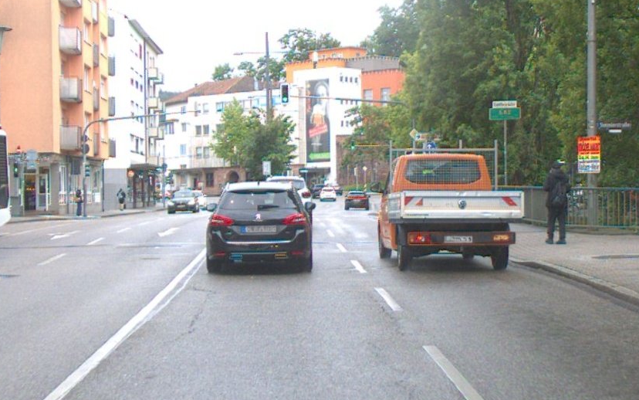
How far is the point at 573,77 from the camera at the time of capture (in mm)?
32448

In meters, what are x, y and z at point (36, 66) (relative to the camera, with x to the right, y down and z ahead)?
(-16.67, -7.47, 73.26)

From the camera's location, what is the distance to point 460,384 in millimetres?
9343

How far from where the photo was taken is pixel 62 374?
985cm

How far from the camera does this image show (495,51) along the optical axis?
59.8 m

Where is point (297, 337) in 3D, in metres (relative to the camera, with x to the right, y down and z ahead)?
(-0.21, 1.26, 11.99)

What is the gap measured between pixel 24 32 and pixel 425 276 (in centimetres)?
5864

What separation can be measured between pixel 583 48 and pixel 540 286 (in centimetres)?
1778

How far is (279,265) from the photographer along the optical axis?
2182 centimetres

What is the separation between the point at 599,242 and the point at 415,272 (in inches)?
254

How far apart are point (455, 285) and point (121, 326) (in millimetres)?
5626

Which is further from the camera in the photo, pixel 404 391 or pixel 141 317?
pixel 141 317

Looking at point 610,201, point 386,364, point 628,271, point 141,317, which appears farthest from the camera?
point 610,201

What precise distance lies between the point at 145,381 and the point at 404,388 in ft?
6.70

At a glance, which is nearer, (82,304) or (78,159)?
(82,304)

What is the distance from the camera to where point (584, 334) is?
39.7 ft

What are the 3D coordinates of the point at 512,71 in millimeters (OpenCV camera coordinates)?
(9076, -5763, 58753)

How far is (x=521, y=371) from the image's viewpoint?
9.97 metres

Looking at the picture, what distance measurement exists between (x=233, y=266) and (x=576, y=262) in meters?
5.86

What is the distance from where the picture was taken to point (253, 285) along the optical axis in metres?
17.7

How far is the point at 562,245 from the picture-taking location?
2446 cm

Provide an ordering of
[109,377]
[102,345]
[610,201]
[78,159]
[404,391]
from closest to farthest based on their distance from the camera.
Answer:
[404,391] → [109,377] → [102,345] → [610,201] → [78,159]

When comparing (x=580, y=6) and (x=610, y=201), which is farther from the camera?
(x=580, y=6)
